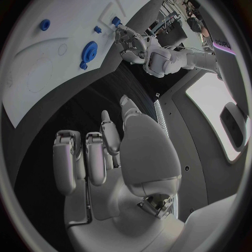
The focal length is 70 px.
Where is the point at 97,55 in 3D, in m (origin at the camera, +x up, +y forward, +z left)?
(0.230, 0.226, 0.109)

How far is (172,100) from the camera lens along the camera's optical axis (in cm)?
222.7

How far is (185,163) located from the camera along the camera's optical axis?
1.075m

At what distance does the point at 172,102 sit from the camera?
2.197 metres

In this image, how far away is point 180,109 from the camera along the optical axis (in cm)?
173.4

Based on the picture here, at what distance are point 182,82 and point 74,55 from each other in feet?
10.966

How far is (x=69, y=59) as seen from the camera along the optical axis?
12.0 centimetres

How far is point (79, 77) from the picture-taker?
0.772 ft

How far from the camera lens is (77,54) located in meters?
0.134

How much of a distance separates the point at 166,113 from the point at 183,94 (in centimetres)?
81.2

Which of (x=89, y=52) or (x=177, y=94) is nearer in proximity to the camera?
(x=89, y=52)

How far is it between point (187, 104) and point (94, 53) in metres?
2.402

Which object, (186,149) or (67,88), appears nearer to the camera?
(67,88)

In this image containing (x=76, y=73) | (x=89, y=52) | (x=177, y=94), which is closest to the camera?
(x=89, y=52)

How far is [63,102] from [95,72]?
221mm

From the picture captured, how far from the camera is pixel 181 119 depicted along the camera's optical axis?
161.1cm

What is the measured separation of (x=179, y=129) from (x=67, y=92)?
2155 mm

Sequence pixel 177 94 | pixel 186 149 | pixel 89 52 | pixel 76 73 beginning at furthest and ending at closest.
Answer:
pixel 177 94 → pixel 186 149 → pixel 76 73 → pixel 89 52

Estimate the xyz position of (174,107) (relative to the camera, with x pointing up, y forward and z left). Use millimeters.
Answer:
(485, 2025, -1695)

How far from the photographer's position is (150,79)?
264.9 cm

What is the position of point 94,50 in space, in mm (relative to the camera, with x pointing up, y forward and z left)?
(181, 155, 88)

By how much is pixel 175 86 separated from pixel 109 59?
3.155 meters

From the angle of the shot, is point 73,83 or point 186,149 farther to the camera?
point 186,149
